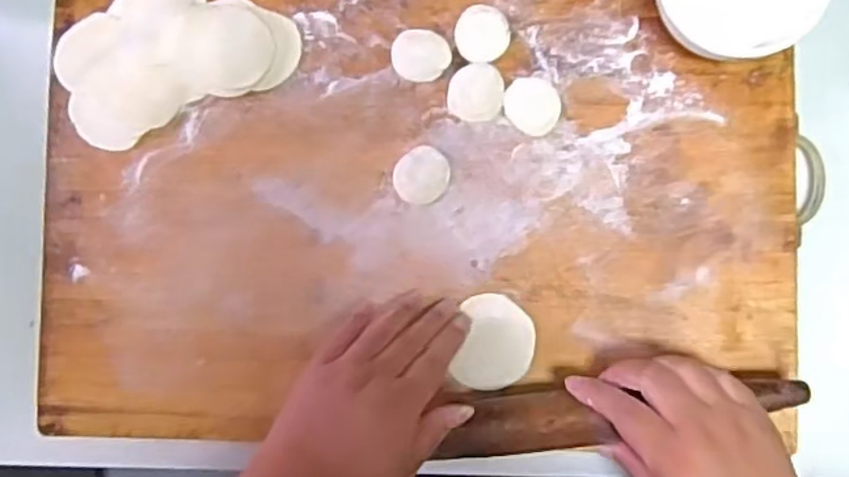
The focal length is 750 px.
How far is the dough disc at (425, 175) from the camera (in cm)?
49.8
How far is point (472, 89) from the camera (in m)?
0.49
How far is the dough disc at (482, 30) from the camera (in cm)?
49.7
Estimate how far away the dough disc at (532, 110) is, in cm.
49.3
